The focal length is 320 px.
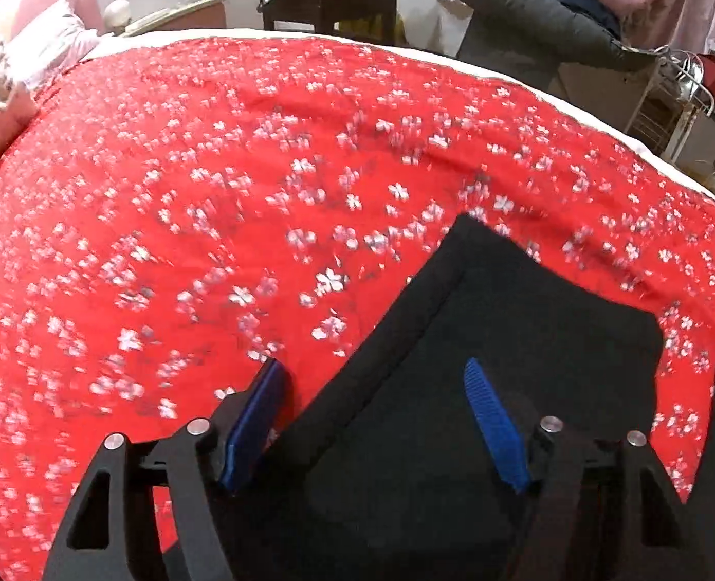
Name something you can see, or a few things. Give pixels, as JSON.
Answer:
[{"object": "grey jacket", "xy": [525, 13]}]

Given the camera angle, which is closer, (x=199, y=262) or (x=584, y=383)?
(x=584, y=383)

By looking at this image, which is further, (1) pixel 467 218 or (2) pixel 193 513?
(1) pixel 467 218

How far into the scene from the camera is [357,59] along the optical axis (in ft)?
0.772

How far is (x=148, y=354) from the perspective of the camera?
4.49 inches

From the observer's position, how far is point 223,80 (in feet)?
0.766

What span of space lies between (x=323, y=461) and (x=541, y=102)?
0.309 meters

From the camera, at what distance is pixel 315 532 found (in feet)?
0.285

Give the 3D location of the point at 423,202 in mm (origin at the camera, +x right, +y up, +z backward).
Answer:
(33, 45, -156)

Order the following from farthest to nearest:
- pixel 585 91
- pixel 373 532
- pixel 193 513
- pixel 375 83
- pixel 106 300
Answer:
pixel 585 91
pixel 375 83
pixel 106 300
pixel 373 532
pixel 193 513

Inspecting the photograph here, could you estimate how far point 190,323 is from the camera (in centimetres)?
12.2

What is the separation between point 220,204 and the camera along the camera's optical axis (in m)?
0.155

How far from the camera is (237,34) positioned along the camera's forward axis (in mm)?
329

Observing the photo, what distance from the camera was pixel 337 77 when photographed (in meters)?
0.215

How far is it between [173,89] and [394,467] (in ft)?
1.205

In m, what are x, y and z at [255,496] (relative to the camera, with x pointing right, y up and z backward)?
(-0.037, -0.073, -0.091)

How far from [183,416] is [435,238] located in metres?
0.135

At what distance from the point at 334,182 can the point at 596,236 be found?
152 millimetres
